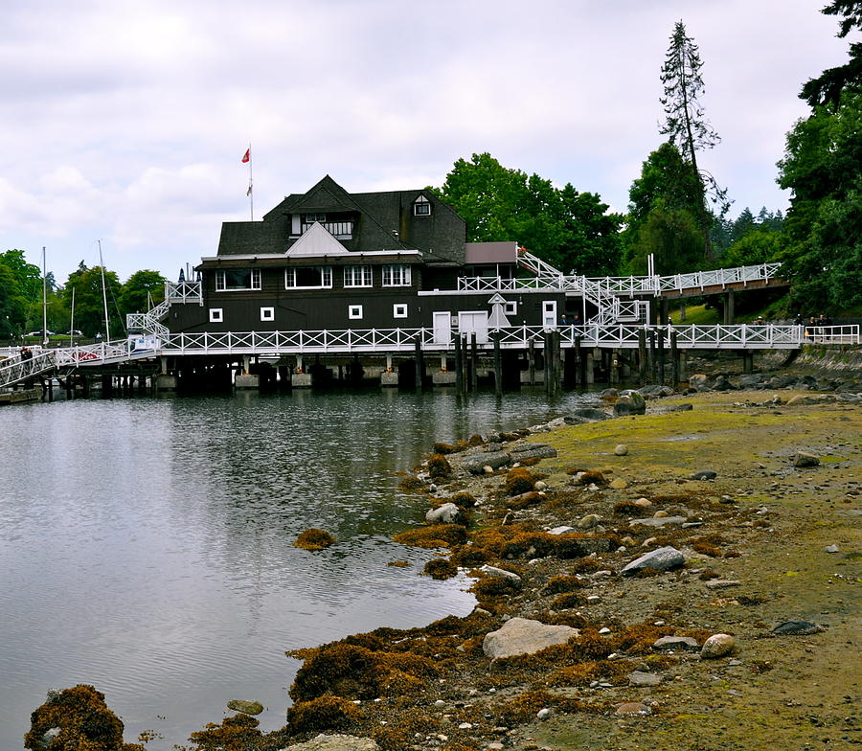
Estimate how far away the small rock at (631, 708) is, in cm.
896.9
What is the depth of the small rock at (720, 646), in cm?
1003.1
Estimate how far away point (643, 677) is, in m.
9.70
